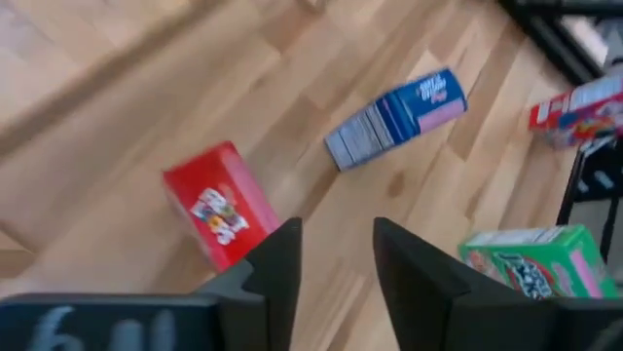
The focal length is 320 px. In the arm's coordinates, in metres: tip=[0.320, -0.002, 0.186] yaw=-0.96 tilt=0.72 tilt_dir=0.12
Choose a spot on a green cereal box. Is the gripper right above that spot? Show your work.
Green cereal box: at (546, 261)
Going straight down, the gripper lands at: (243, 252)
Error right in the picture ~ 0.271 m
Error up in the picture ~ -0.008 m
Picture right, in the arm's axes = (cos(yaw), sin(yaw)) = (cos(-0.96), sin(-0.96)) = (0.574, -0.819)
Picture up, in the arm's axes = (-sin(yaw), cos(yaw)) = (0.819, 0.574)
Move = error right * picture right + error up * picture up = 0.271 * (0.574, -0.819) + (-0.008) * (0.819, 0.574) = (0.149, -0.227) m
Target = tip + move = (0.320, -0.002) + (0.149, -0.227) = (0.469, -0.229) m
Length of the move = sqrt(0.149**2 + (-0.227)**2) = 0.272 m
Lined up (within 0.02 m)? 0.272 >= 0.02, so no
